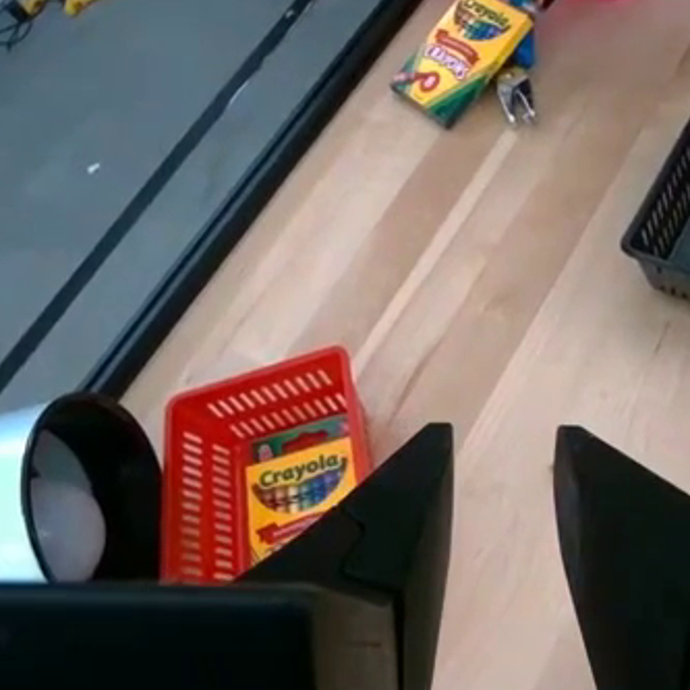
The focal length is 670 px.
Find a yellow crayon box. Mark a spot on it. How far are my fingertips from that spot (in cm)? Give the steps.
Where the fingertips would meet: pixel (499, 453), depth ≈ 11.0 cm
Yellow crayon box: pixel (446, 73), depth ≈ 51.7 cm
Forward = object depth - fingertip depth = 51.7 - 11.0 = 40.7 cm
Right of the fingertips ≈ -0.3 cm
Down from the fingertips ≈ -22.2 cm
Distance = √(forward² + right² + down²) = √(40.7² + (-0.3)² + (-22.2)²) = 46.4 cm
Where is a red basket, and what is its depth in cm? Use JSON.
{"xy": [295, 392], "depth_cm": 39.3}
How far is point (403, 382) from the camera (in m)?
0.423
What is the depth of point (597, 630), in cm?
8.4
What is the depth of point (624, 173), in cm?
45.5
